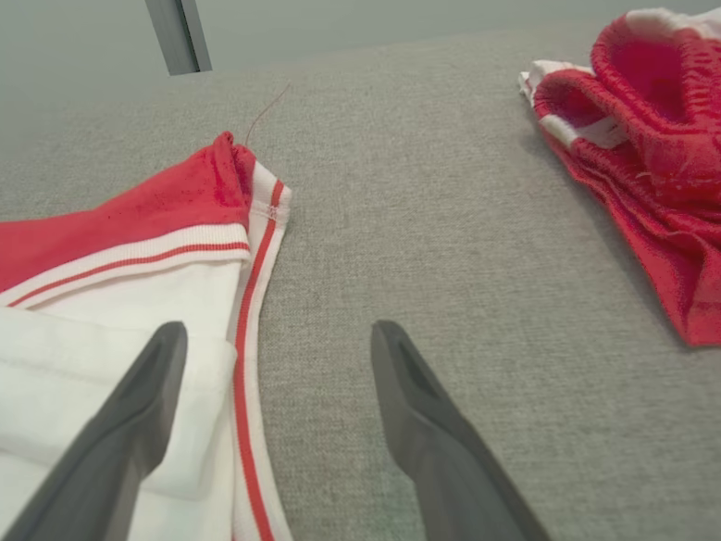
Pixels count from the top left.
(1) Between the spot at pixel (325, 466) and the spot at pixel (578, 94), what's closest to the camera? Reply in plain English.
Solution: In this photo, of the spot at pixel (325, 466) and the spot at pixel (578, 94), the one closer to the camera is the spot at pixel (325, 466).
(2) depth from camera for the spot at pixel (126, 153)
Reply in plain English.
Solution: The photo places the spot at pixel (126, 153) at a depth of 23.5 cm.
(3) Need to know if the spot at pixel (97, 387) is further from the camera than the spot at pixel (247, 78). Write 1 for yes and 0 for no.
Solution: 0
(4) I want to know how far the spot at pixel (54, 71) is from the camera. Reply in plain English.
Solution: Along the camera's viewing axis, the spot at pixel (54, 71) is 61.2 cm out.
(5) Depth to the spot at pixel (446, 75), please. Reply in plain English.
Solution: The spot at pixel (446, 75) sits 29.2 cm from the camera.
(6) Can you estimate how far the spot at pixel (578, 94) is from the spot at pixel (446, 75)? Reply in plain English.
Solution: The direct distance between the spot at pixel (446, 75) and the spot at pixel (578, 94) works out to 10.2 cm.
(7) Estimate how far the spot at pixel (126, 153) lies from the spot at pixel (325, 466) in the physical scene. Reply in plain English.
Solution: The distance of the spot at pixel (325, 466) from the spot at pixel (126, 153) is about 20.3 cm.
